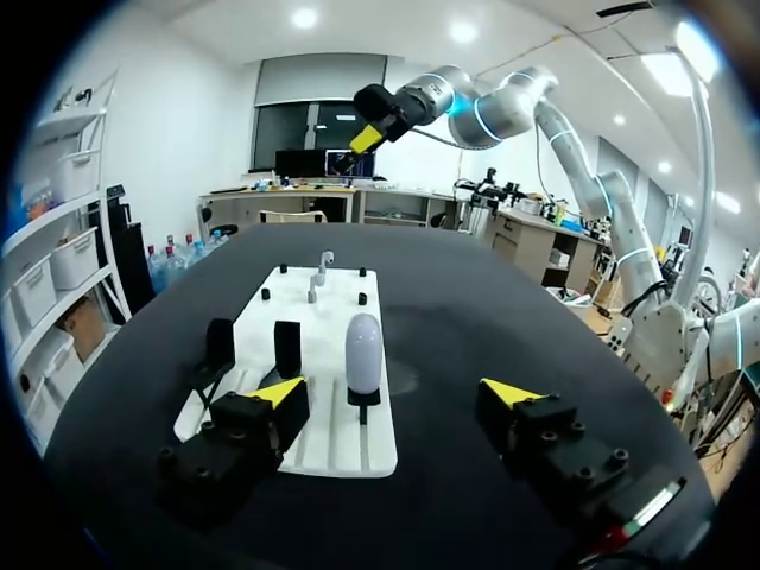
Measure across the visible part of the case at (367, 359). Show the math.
True size ≈ 2.2 cm
Opposite edges: (346, 359), (381, 359)
Size in the image = 381 - 346 = 35 px
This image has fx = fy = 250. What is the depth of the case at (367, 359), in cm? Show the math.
Depth = focal length · true size / size in the image = 250 · 2.2 / 35 = 15.7 cm
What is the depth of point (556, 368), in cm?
22.1
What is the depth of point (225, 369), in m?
0.155
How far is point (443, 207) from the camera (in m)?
2.617
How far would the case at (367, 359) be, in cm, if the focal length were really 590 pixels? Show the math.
Depth = focal length · true size / size in the image = 590 · 2.2 / 35 = 37.1 cm
